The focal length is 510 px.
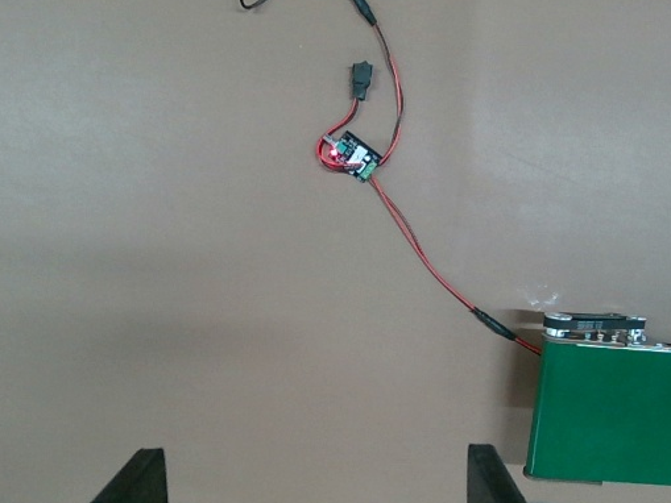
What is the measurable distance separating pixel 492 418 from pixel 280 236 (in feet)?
1.076

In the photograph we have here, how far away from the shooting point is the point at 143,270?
22.78 inches

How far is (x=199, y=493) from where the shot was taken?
0.607 meters

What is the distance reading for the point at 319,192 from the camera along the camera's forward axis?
56.7 centimetres

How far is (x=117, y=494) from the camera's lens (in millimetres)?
122

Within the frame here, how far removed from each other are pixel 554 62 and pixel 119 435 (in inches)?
25.55

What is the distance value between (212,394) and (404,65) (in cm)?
42.8

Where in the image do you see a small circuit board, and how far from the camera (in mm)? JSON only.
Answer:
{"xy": [355, 154], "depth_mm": 551}

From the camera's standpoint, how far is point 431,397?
59.1 centimetres

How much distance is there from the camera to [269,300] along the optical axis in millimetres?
581

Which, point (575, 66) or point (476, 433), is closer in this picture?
point (575, 66)

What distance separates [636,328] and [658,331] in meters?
0.065

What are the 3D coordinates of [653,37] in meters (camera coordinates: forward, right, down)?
(0.543, 0.344, -0.232)

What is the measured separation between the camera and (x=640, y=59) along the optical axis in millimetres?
546

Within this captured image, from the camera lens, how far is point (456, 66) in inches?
21.66

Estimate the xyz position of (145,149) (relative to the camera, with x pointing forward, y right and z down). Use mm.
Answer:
(564, -206, -111)

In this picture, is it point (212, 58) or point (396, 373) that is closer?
point (212, 58)
